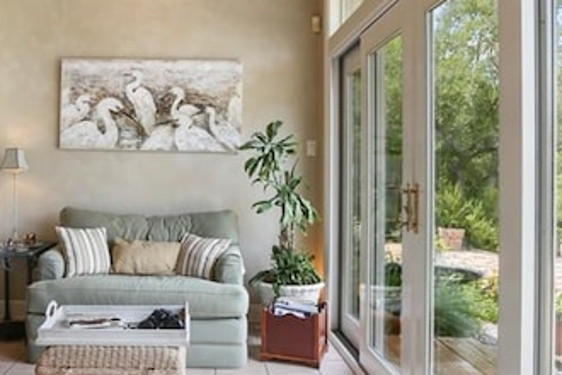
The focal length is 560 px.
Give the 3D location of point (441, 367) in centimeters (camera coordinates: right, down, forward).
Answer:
(67, 77, 255)

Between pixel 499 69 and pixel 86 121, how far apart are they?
3346mm

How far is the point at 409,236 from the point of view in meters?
2.77

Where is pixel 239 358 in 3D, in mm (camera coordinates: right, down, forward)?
(-276, 1085, 3566)

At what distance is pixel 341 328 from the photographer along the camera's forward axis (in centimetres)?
444

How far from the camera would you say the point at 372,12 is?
327 centimetres

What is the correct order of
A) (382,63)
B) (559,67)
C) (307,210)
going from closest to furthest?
(559,67) → (382,63) → (307,210)

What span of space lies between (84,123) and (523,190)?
3.51 metres

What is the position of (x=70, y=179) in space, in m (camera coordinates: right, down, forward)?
(-1.75, -0.06, 4.45)

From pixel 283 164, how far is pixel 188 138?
82 centimetres

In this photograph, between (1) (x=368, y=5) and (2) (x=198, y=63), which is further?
(2) (x=198, y=63)

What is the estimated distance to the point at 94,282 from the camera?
11.7 ft

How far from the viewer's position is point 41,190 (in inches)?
174

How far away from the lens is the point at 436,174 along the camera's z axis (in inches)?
101

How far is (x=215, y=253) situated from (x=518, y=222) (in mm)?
2447

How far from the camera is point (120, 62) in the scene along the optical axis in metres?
4.45

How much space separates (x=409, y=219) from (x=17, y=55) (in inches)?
135

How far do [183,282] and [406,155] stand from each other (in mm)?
1688

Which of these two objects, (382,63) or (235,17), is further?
(235,17)

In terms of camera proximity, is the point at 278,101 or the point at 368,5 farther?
the point at 278,101

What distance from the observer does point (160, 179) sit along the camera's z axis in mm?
4551

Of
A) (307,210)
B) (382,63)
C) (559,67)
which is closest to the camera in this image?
(559,67)

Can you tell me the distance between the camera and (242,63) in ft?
15.2
